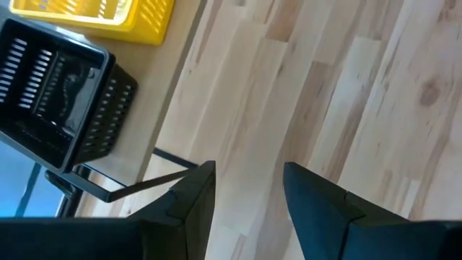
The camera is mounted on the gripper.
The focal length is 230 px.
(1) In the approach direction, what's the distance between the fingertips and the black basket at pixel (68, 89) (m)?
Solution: 0.190 m
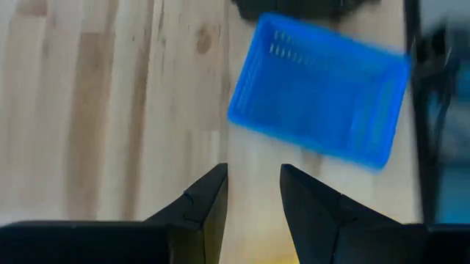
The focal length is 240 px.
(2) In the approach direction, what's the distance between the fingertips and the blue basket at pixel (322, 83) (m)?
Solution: 0.200 m
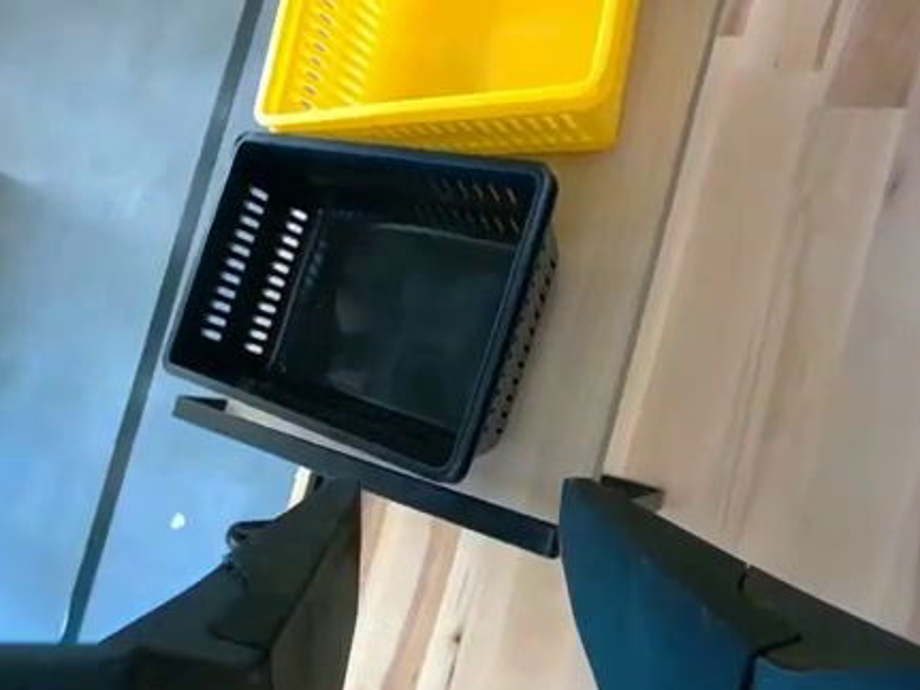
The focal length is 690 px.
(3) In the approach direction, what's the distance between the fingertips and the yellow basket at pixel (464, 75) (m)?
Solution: 0.258 m
